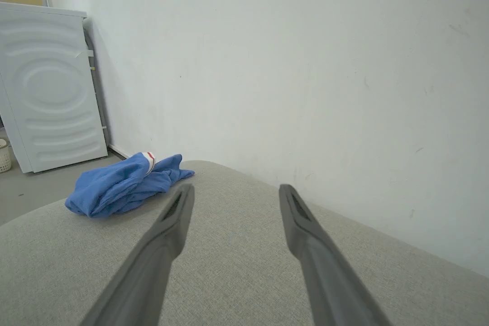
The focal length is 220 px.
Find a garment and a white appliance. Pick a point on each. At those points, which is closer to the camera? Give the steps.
Garment: pixel (123, 186), depth ≈ 34.2 cm
White appliance: pixel (39, 86), depth ≈ 118.2 cm
Compare the depths: 34.2 < 118.2
Answer: garment
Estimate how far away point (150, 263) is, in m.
0.069
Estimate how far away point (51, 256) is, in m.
0.290
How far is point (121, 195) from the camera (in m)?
0.342
